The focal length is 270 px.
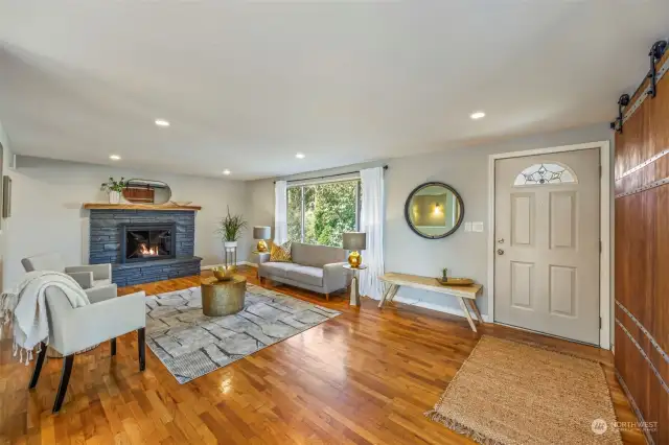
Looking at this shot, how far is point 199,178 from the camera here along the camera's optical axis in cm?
654

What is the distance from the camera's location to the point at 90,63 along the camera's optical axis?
171 cm

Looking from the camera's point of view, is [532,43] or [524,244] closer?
[532,43]

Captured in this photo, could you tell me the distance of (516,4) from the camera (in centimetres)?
125

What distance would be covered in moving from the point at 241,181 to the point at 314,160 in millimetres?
3525

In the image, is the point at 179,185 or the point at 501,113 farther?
the point at 179,185

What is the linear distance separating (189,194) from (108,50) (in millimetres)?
5297

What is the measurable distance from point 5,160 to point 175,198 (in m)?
2.92

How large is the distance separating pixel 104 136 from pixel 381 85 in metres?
3.42

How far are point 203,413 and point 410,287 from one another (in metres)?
3.16

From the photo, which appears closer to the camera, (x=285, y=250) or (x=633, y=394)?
(x=633, y=394)

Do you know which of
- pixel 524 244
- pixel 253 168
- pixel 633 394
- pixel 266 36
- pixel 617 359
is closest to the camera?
pixel 266 36

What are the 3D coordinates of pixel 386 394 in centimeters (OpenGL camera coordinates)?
(40, -132, -207)

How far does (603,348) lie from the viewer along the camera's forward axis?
2812 mm

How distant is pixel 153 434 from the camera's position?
5.44 ft

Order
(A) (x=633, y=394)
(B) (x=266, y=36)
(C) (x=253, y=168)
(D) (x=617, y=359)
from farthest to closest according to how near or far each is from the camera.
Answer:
1. (C) (x=253, y=168)
2. (D) (x=617, y=359)
3. (A) (x=633, y=394)
4. (B) (x=266, y=36)

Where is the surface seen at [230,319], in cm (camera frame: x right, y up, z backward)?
(-135, -125, -349)

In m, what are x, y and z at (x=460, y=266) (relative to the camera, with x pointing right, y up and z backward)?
(1.75, -0.62, -3.75)

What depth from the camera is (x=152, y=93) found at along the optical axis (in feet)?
7.03

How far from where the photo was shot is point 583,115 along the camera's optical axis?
2566 millimetres

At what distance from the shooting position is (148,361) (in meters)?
2.48

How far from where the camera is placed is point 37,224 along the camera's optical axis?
459 centimetres

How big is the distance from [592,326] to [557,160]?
184 centimetres
